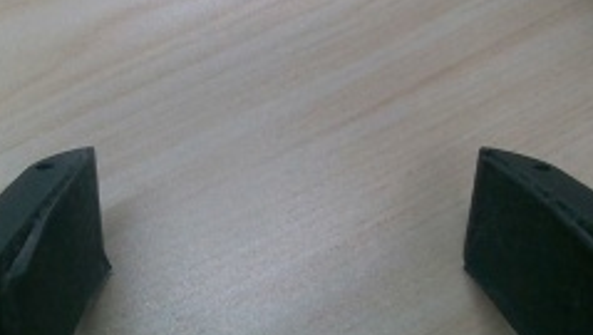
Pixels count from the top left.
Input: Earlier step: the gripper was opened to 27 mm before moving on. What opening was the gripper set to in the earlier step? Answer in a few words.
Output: 27 mm
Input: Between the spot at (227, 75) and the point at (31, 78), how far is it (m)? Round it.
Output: Looks like 0.05 m.
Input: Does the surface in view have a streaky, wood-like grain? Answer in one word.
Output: Yes
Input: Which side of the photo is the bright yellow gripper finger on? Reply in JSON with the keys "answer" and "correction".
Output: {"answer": null, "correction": "Neither finger is bright yellow; there is a dark, nearly black finger on each side."}
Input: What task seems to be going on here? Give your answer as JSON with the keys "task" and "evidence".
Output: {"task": "unclear", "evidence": "The gripper is open over a bare surface, with no object held or in reach, so it may be before or after a pick or place."}
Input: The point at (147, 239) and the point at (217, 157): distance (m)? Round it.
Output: I'd say 0.03 m.
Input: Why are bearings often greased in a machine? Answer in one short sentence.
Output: Grease reduces friction and wear between the moving parts.
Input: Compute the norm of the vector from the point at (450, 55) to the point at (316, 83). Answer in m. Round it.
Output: Roughly 0.04 m in a straight line.
